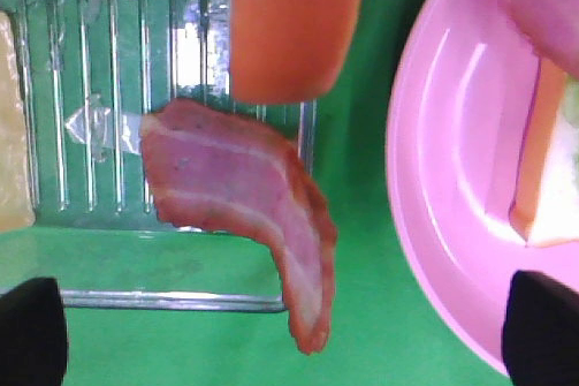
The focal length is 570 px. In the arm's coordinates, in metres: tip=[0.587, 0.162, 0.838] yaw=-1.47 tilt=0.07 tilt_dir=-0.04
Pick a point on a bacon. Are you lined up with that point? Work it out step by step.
Bacon: pixel (222, 172)
Spot straight below the gripper: (277, 202)
Error right in the image ~ -0.021 m
Error up in the image ~ -0.001 m
Image right, in the arm's axes = (cos(yaw), sin(yaw)) = (cos(-1.47), sin(-1.47)) = (0.101, -0.995)
Image up, in the arm's axes = (-sin(yaw), cos(yaw)) = (0.995, 0.101)
Move = error right * image right + error up * image up = -0.021 * (0.101, -0.995) + (-0.001) * (0.995, 0.101) = (-0.003, 0.021) m
New position = tip + move = (0.587, 0.162) + (-0.003, 0.021) = (0.584, 0.183) m
Distance to move = sqrt((-0.003)**2 + 0.021**2) = 0.021 m
Lined up (within 0.02 m)? 0.021 >= 0.02, so no
